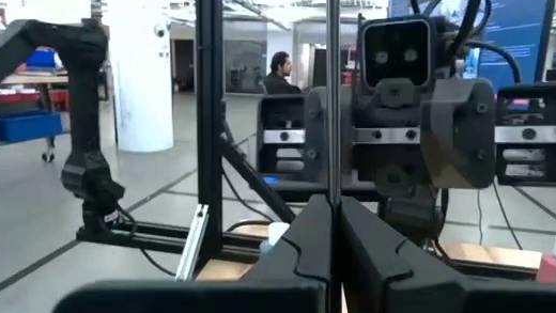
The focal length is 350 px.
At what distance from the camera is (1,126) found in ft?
10.304

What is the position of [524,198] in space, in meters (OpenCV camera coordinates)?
(2.512, 0.426, 3.374)

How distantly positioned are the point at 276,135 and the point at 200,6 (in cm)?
40.5

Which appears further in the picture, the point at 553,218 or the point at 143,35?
the point at 143,35

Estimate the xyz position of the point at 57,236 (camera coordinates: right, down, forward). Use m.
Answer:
(-1.455, 0.529, 2.392)

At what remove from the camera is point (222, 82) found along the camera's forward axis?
1.948 ft

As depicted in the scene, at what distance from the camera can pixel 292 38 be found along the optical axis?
4.933 metres

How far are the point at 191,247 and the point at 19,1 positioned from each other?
6.050 metres

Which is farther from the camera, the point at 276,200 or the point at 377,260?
the point at 276,200

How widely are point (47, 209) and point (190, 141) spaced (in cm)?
245.6

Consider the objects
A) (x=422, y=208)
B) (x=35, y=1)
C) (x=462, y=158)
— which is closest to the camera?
(x=462, y=158)

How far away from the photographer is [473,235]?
2.590m

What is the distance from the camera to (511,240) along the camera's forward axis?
2509mm

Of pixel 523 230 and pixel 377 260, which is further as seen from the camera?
pixel 523 230

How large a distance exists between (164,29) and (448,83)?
4276 mm

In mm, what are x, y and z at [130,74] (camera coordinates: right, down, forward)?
(-1639, -924, 3979)

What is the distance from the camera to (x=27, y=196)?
10.015ft

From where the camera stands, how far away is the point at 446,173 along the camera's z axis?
0.565 feet

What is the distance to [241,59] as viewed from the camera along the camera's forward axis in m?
5.005

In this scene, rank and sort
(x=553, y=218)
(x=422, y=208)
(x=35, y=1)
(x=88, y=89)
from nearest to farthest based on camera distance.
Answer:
(x=422, y=208)
(x=88, y=89)
(x=553, y=218)
(x=35, y=1)

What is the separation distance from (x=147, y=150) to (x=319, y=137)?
441.2 centimetres

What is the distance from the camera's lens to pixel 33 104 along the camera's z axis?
374.8 cm

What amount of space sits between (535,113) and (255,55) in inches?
198.51
